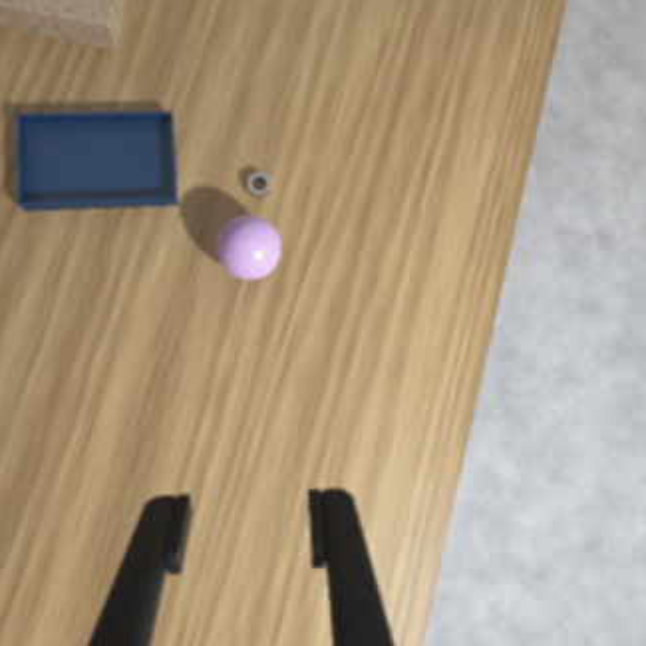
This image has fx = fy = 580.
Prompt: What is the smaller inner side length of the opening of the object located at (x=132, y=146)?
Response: 5.0 cm

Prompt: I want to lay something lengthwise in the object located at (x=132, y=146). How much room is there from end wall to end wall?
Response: 8.1 cm

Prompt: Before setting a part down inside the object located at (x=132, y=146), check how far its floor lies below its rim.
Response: 0.9 cm

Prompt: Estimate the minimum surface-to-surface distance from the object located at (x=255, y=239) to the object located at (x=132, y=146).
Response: 3.2 cm

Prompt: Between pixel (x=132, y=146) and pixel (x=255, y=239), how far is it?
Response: 10.0 cm

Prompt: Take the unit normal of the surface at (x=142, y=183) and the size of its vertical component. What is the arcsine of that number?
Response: 90 degrees

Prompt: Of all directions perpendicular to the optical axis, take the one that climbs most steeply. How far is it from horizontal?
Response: 12 degrees

